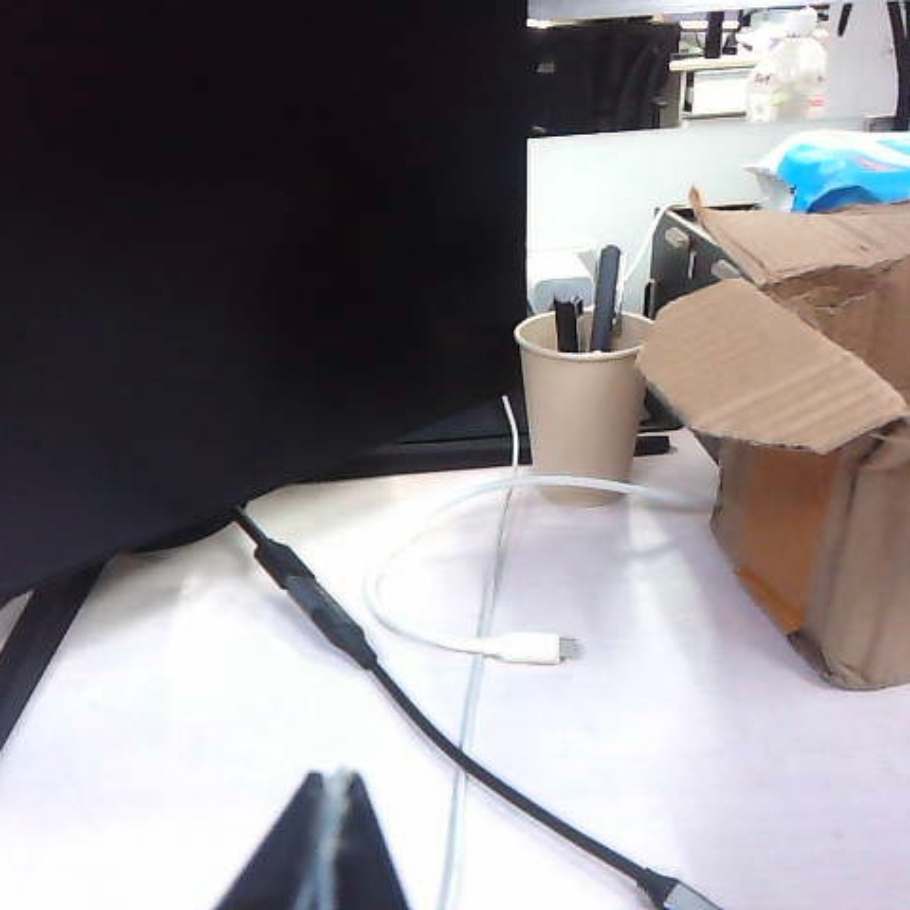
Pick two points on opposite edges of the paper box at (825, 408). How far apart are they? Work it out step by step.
True size ≈ 19.4 cm
Endpoints: (825, 215), (825, 673)
Size in pixels = 673 − 215 = 458 px
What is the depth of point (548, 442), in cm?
47.0
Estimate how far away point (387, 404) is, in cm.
44.1
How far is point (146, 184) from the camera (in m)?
0.32
